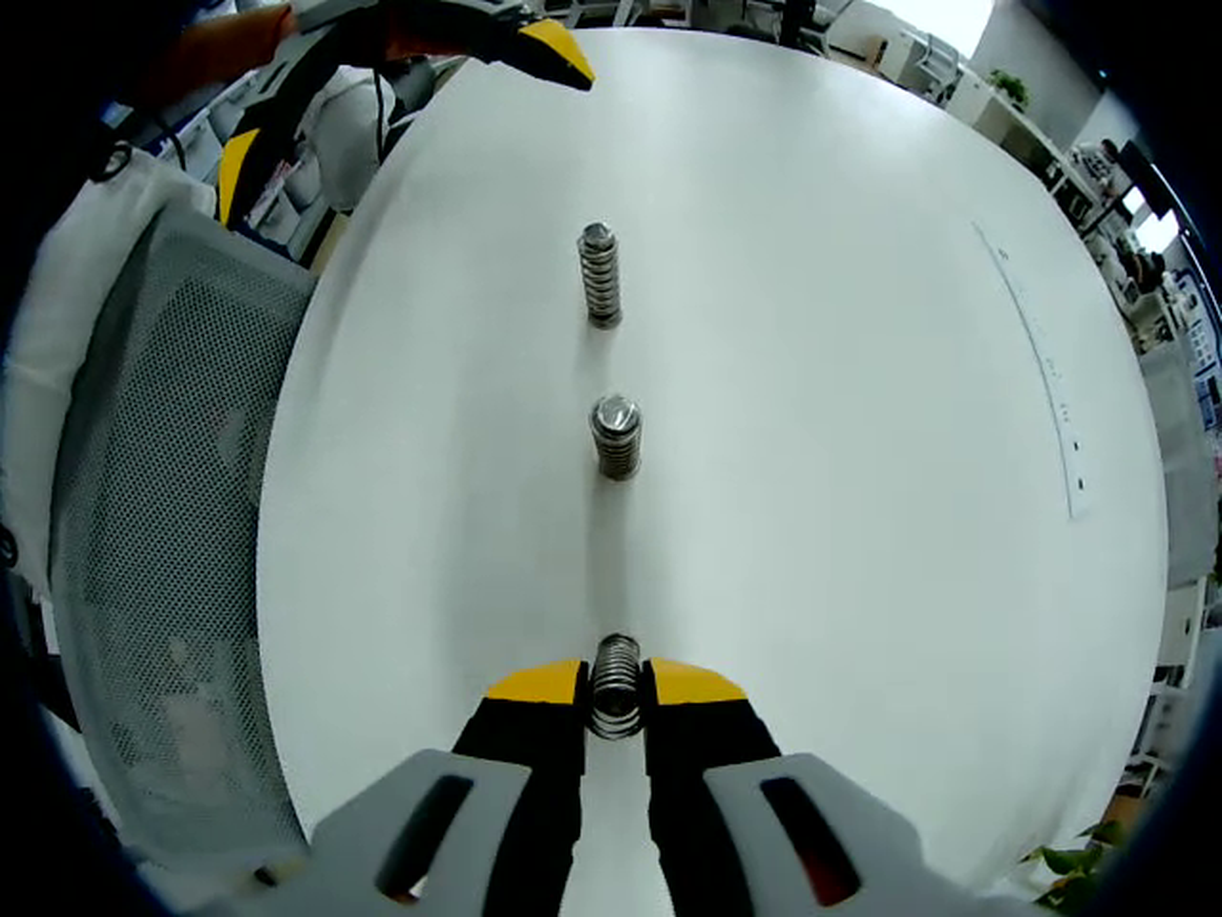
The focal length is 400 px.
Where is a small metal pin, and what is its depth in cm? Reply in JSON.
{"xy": [617, 421], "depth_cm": 11.5}
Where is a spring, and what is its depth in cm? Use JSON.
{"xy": [596, 247], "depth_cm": 13.3}
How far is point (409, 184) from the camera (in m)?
0.224
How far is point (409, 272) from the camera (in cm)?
20.1
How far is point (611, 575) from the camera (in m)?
0.162
